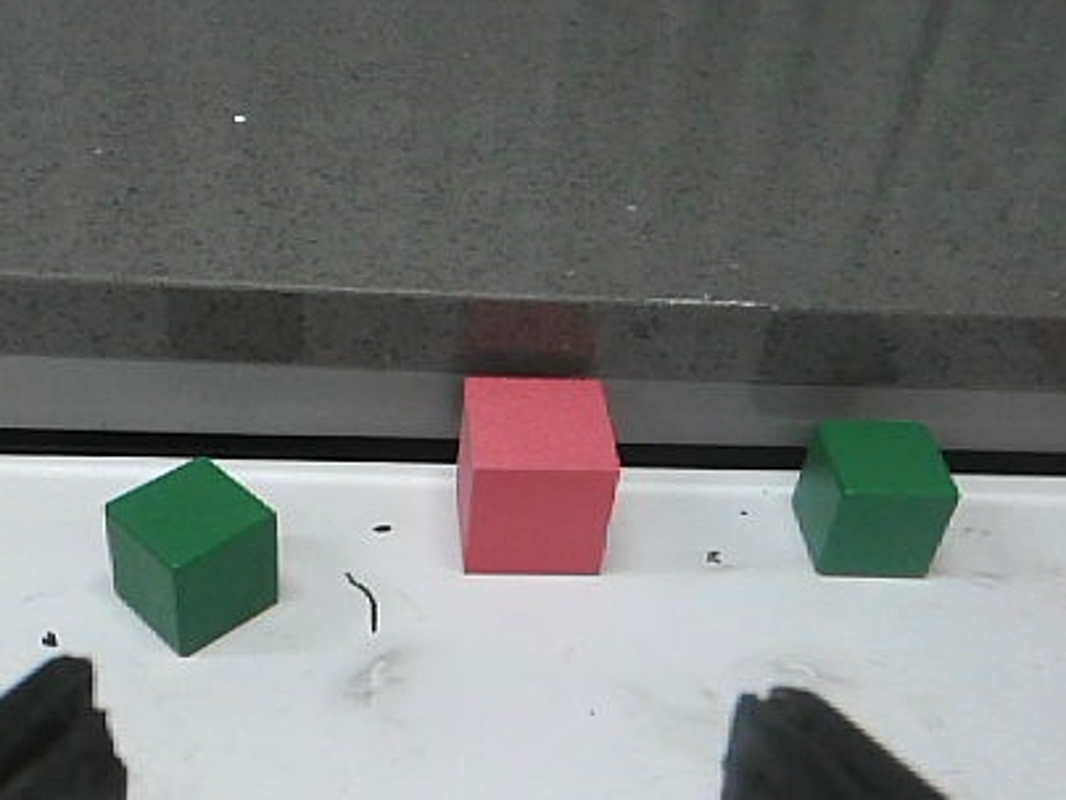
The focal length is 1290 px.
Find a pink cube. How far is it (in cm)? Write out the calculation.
Location: (539, 452)
Endpoints: (538, 378), (538, 571)
Span in pixels = 571 - 378 = 193 px
Physical span ≈ 8.1 cm
Depth = focal length * physical span / span in pixels = 1290 * 8.1 / 193 = 54.1 cm
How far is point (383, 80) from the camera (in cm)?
69.1
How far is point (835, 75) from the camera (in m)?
0.73
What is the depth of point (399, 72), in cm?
70.0
